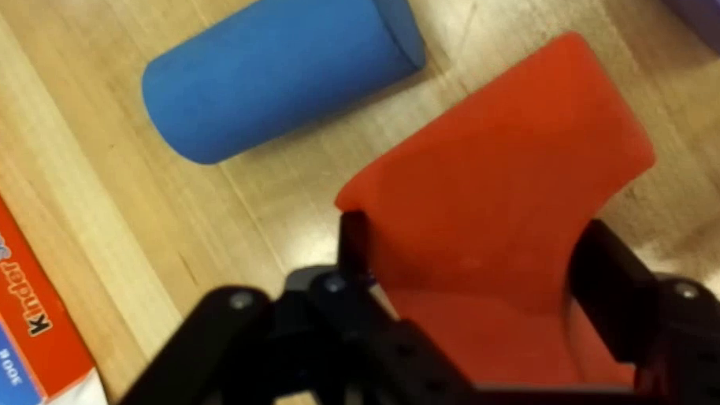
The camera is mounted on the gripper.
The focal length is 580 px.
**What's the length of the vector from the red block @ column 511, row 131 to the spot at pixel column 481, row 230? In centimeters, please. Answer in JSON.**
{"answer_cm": 2.6}

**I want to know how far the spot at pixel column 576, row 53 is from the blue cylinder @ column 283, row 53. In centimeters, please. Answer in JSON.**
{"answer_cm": 7.5}

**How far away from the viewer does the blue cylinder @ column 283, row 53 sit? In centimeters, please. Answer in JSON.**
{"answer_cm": 15.3}

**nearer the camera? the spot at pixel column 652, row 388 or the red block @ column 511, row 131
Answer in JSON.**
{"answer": "spot at pixel column 652, row 388"}

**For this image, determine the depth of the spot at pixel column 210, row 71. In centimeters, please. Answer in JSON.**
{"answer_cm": 16.1}

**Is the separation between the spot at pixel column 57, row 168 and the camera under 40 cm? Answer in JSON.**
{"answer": true}

